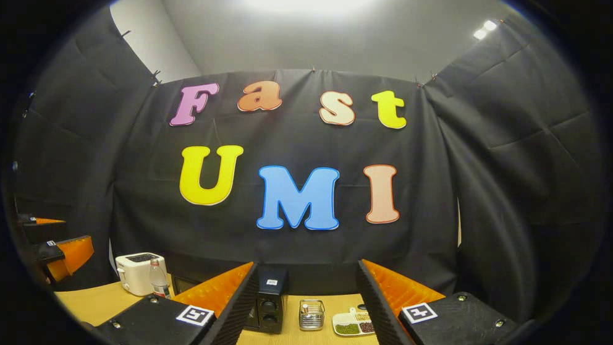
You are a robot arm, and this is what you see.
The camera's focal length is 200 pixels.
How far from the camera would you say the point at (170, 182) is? 84.1 cm
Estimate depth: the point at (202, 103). 98.8 cm
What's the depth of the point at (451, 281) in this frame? 62.5 cm
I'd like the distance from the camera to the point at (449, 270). 65.6 cm
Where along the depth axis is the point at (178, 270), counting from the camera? 71.1 cm
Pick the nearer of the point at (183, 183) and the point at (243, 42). the point at (183, 183)
